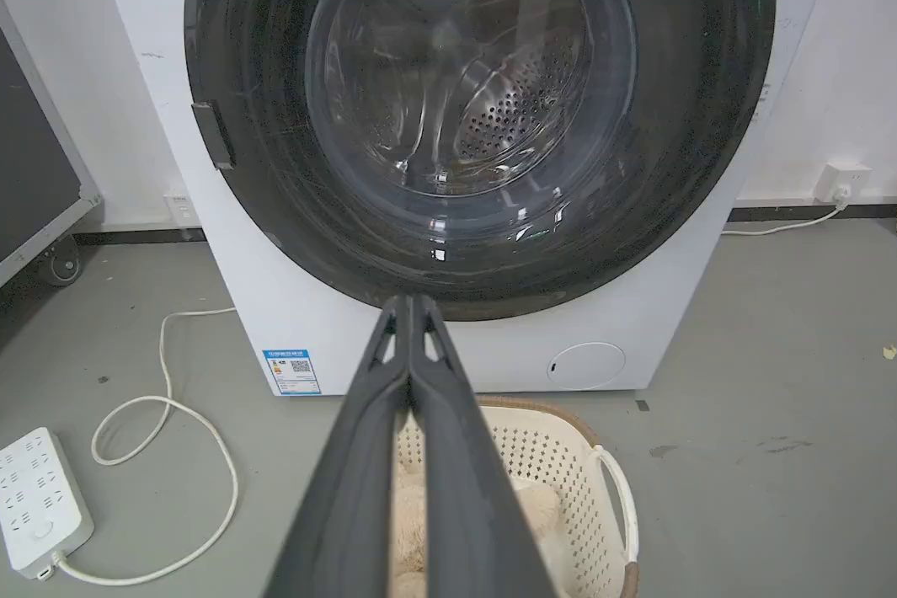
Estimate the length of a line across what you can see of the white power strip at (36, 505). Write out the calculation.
Physical span ≈ 10.8 cm
Opposite edges: (0, 521), (76, 488)
Apparent span = sqrt((76 - 0)^2 + (521 - 488)^2) = 83 px
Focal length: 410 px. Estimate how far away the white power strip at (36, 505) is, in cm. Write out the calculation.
Depth = focal length * physical span / apparent span = 410 * 10.8 / 83 = 53.3 cm
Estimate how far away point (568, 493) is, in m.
0.50
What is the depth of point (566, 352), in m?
0.60
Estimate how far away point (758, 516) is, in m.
0.52
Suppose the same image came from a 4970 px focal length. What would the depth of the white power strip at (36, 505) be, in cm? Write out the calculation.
Depth = focal length * physical span / apparent span = 4970 * 10.8 / 83 = 646.7 cm
